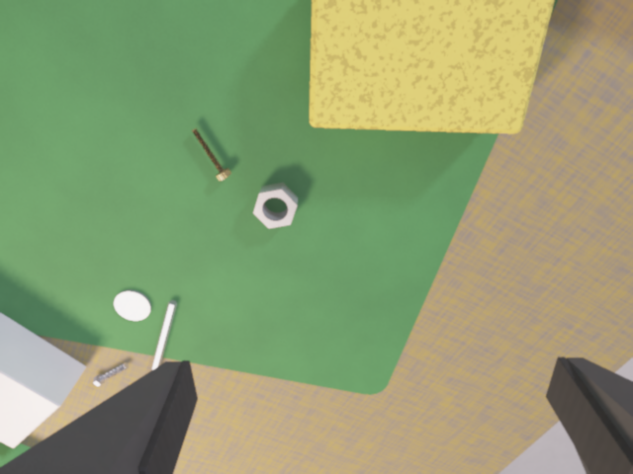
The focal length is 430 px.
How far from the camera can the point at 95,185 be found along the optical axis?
0.706ft

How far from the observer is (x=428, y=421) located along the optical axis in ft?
0.966

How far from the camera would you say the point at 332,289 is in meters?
0.244

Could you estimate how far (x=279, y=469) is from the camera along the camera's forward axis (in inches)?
12.59

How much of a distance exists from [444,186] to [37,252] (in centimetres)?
22.1

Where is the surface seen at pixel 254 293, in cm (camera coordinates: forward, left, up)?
(24.5, 3.6, -3.3)

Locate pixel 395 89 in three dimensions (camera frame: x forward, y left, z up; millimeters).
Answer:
(166, -31, 58)

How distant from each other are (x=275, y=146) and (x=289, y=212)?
3.3 centimetres

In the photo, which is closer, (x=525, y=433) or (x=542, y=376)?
(x=542, y=376)

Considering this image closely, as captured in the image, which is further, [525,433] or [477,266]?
[525,433]

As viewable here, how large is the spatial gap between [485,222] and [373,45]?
0.114 metres

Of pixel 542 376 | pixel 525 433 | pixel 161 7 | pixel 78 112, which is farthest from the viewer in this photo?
pixel 525 433

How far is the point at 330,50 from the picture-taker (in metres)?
0.160

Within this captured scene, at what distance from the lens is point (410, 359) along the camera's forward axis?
0.882ft

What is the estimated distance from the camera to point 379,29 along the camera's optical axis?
0.514 feet

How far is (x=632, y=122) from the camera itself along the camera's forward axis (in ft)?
0.656

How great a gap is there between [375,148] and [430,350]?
135mm
